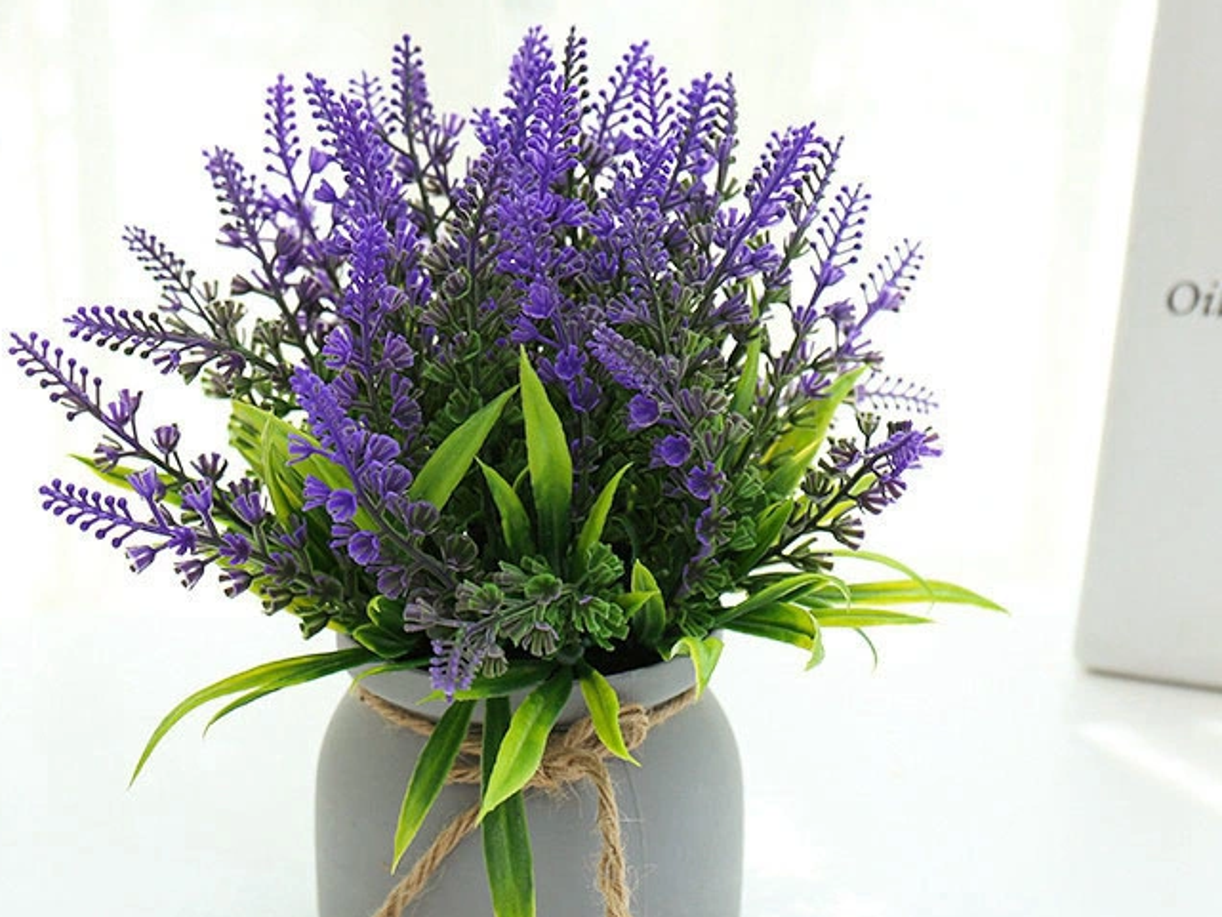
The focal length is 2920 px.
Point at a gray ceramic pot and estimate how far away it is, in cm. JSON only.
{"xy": [565, 868], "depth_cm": 63.9}
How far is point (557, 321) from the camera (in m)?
0.61
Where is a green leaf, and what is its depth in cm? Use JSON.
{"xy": [508, 858], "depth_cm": 62.5}
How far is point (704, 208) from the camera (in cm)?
64.4
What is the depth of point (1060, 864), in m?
0.76
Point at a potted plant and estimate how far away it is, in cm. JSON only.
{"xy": [523, 504], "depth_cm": 63.8}
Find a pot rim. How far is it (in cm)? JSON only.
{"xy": [576, 706], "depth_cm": 63.7}
